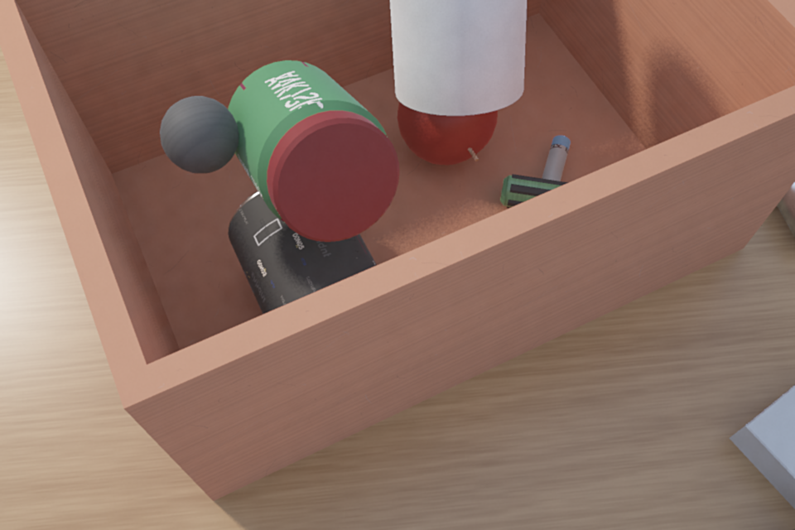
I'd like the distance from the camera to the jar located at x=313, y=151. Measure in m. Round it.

0.37 m

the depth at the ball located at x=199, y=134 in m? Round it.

0.40 m

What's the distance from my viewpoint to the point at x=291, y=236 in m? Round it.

0.46 m

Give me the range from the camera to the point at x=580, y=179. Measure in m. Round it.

0.36 m

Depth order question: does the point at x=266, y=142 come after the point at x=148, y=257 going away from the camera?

nope

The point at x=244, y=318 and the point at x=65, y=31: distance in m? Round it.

0.20 m

